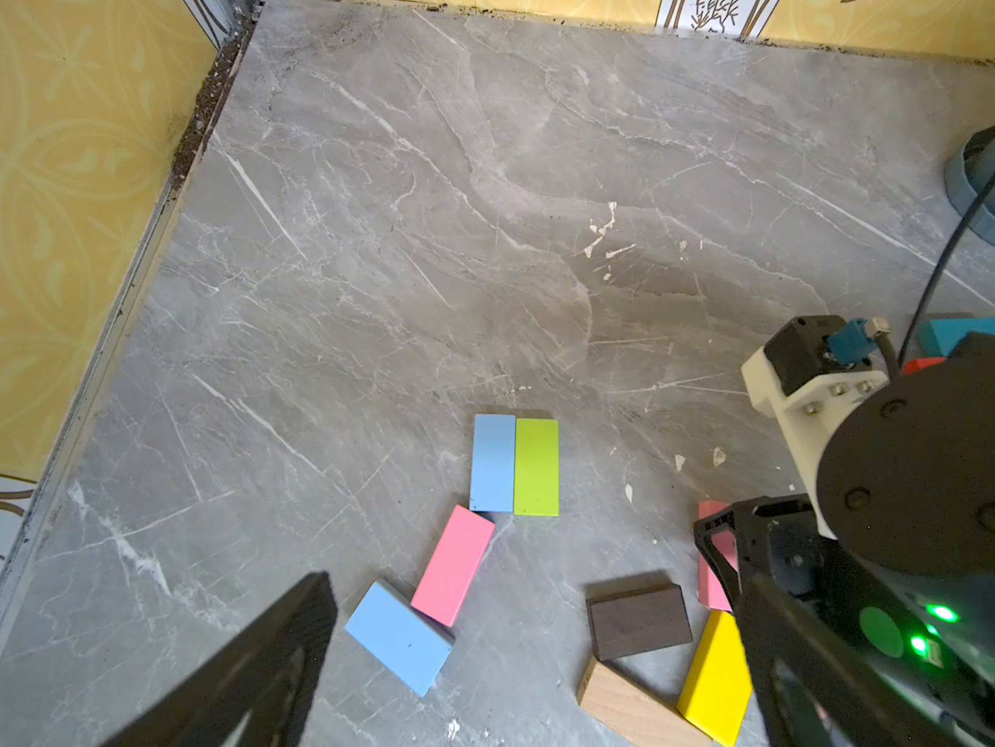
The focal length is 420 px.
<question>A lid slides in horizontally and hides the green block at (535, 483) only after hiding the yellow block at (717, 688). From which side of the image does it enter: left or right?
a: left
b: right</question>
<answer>b</answer>
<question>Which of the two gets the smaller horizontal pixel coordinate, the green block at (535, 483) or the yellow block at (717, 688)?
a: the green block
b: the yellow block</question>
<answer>a</answer>
